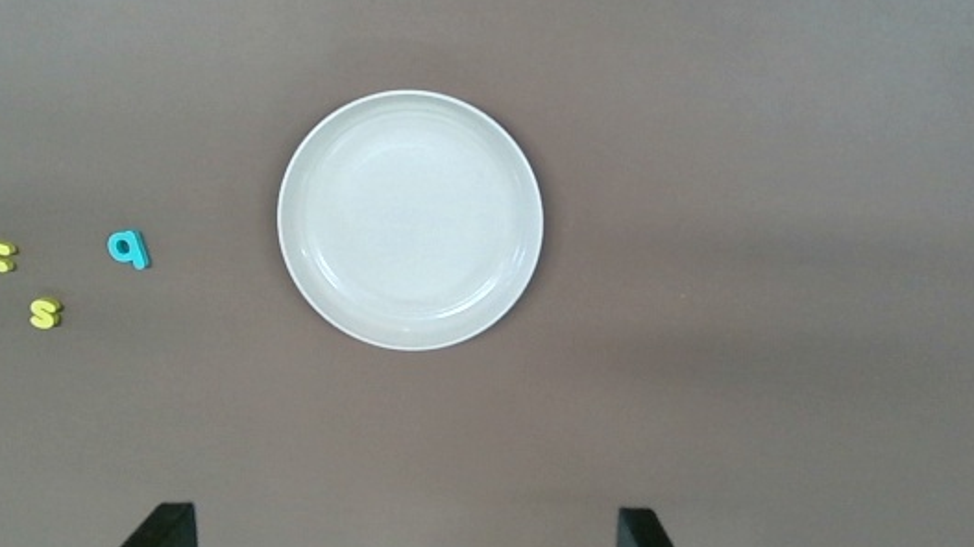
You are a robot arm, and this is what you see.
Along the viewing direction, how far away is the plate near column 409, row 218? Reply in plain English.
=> The plate near column 409, row 218 is at a depth of 0.554 m.
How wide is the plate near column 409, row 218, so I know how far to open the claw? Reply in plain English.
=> The plate near column 409, row 218 is roughly 0.200 m across.
